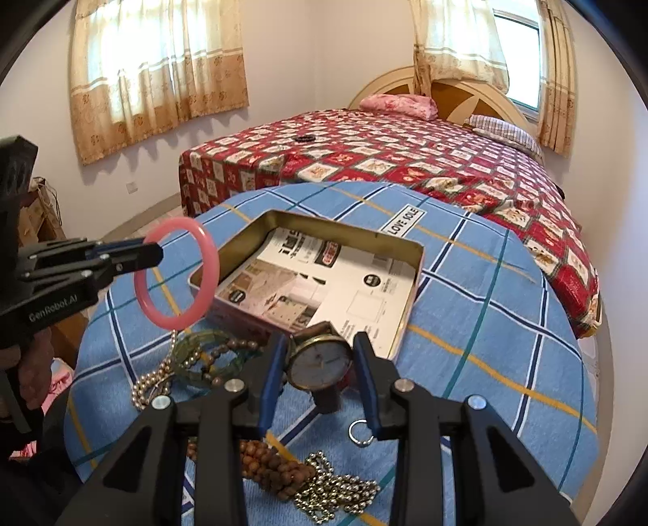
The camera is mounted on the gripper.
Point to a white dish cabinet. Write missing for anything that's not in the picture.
missing
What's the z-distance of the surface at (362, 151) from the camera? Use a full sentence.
The z-distance from the camera to the surface at (362, 151) is 24.6 in.
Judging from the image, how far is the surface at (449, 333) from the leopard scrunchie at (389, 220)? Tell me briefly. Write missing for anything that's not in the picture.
missing
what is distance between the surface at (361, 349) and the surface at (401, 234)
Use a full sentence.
A straight line from the surface at (361, 349) to the surface at (401, 234) would be 10.4 in long.
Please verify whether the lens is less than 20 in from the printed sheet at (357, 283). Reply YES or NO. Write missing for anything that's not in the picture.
YES.
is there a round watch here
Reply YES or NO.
YES.
